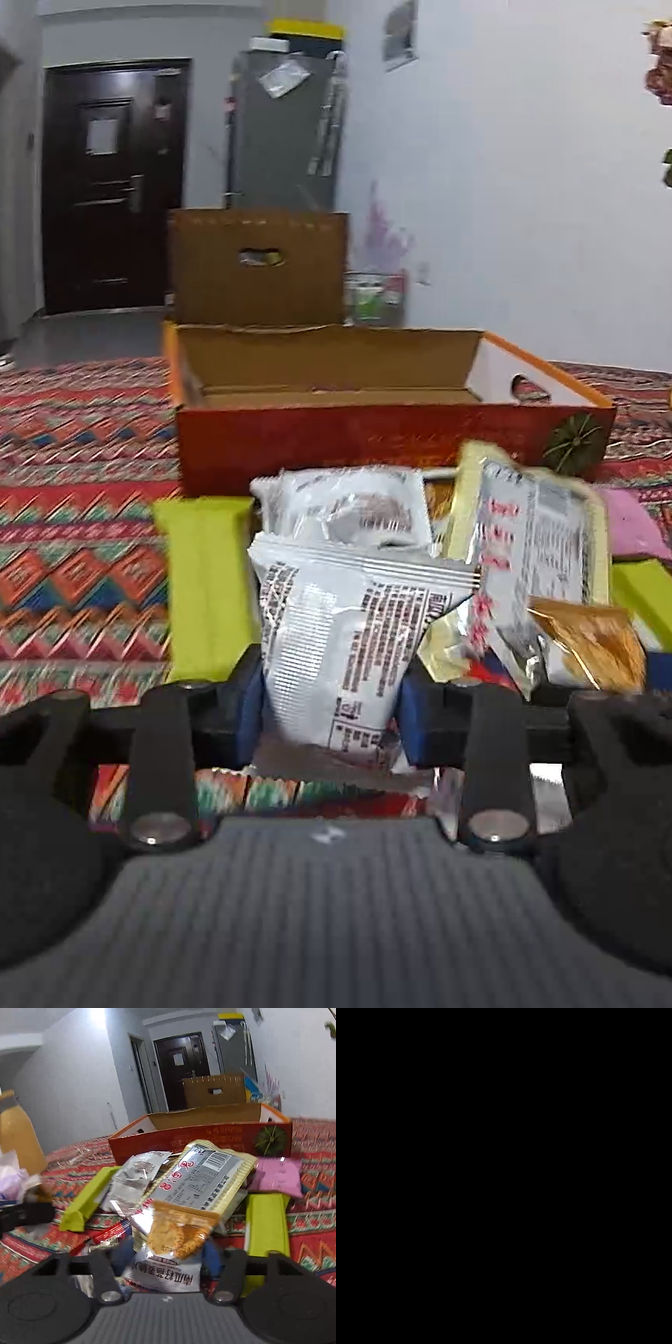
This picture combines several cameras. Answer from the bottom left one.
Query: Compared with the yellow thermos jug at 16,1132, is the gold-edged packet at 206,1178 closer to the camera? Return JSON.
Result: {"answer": true}
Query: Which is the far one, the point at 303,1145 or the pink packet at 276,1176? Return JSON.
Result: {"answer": "point at 303,1145"}
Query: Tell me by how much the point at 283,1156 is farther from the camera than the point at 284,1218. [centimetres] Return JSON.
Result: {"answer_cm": 13.4}
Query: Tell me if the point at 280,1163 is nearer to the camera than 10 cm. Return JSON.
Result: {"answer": false}
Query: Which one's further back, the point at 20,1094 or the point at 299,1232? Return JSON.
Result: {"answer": "point at 20,1094"}
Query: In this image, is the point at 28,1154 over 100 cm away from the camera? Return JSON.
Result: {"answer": false}
